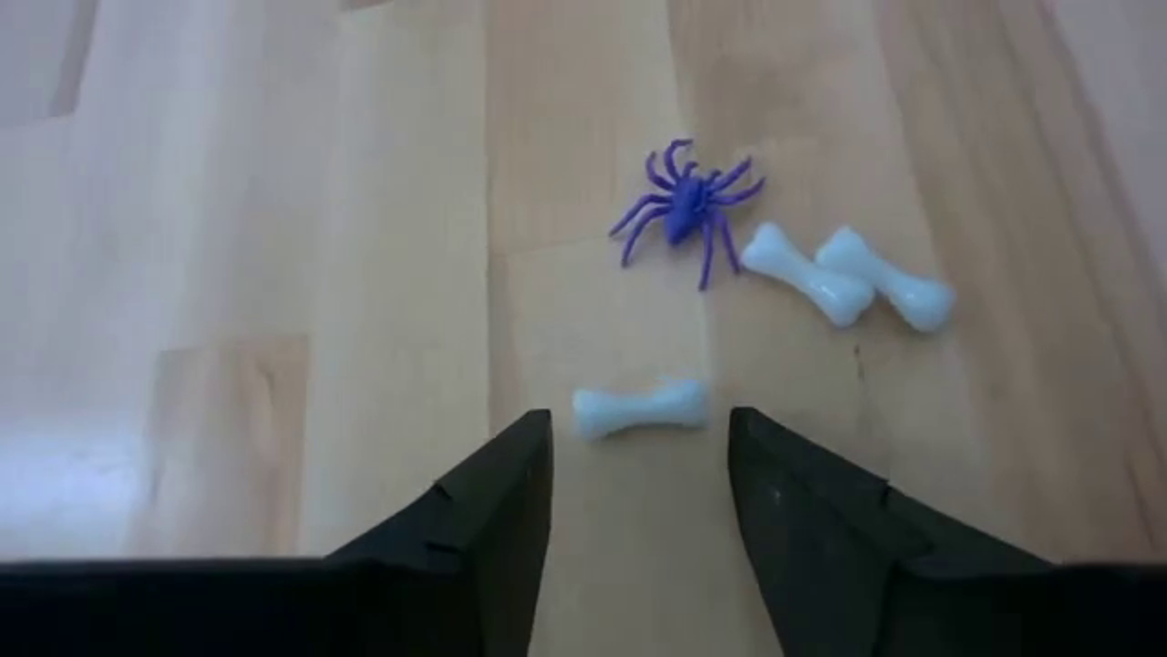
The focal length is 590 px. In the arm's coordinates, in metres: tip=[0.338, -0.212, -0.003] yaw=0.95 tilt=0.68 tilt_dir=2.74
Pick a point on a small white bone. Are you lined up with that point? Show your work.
Small white bone: at (639, 406)
Going straight down, the gripper lands at: (643, 438)
Gap right in the picture ≈ -0.001 m
Gap up in the picture ≈ 0.007 m
Picture right, in the arm's axes = (cos(yaw), sin(yaw)) = (cos(0.95), sin(0.95)) = (0.582, 0.813)
Picture up, in the arm's axes = (-sin(yaw), cos(yaw)) = (-0.813, 0.582)
Move = gap right * picture right + gap up * picture up = -0.001 * (0.582, 0.813) + 0.007 * (-0.813, 0.582) = (-0.006, 0.003) m
New position = tip + move = (0.338, -0.212) + (-0.006, 0.003) = (0.332, -0.209) m
Length of the move = sqrt((-0.006)^2 + 0.003^2) = 0.007 m
Lined up (within 0.02 m)? 0.007 < 0.02, so yes
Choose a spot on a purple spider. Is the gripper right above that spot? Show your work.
Purple spider: at (686, 203)
Going straight down, the gripper lands at: (643, 438)
Gap right in the picture ≈ 0.011 m
Gap up in the picture ≈ 0.047 m
Picture right, in the arm's axes = (cos(yaw), sin(yaw)) = (cos(0.95), sin(0.95)) = (0.582, 0.813)
Picture up, in the arm's axes = (-sin(yaw), cos(yaw)) = (-0.813, 0.582)
Move = gap right * picture right + gap up * picture up = 0.011 * (0.582, 0.813) + 0.047 * (-0.813, 0.582) = (-0.032, 0.036) m
New position = tip + move = (0.338, -0.212) + (-0.032, 0.036) = (0.306, -0.176) m
Length of the move = sqrt((-0.032)^2 + 0.036^2) = 0.048 m
Lined up (within 0.02 m)? 0.048 >= 0.02, so no
